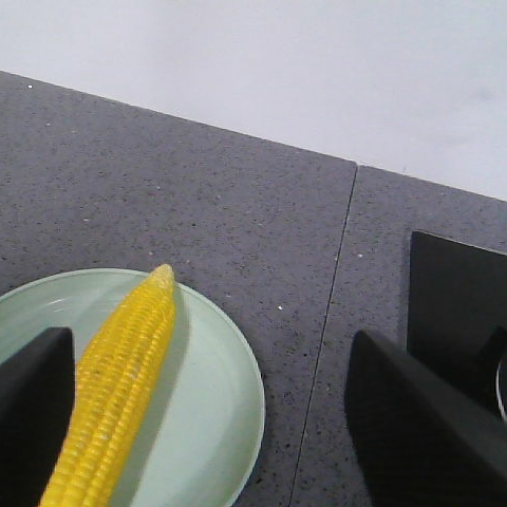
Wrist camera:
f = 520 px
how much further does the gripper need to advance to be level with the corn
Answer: About 0.142 meters.
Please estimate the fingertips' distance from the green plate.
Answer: 0.203 meters from the fingertips.
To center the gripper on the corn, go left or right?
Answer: I'd say left.
